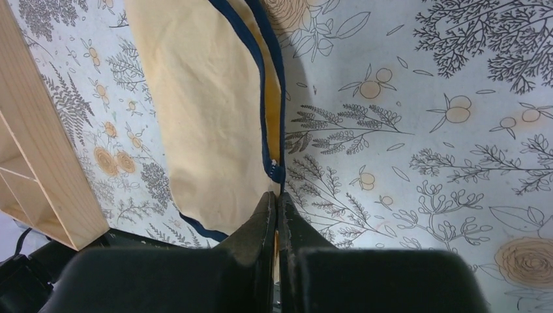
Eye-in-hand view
nearest pick (the surface at <53, 200>, the surface at <384, 240>): The surface at <384, 240>
dist the surface at <398, 192> to the surface at <53, 147>: 38.6 centimeters
which farther the surface at <53, 147> vs the surface at <226, 32>: The surface at <53, 147>
3D distance between the surface at <54, 263> and the surface at <53, 200>: 17.2 centimeters
the surface at <54, 263> depth from viewpoint: 44.6 centimeters
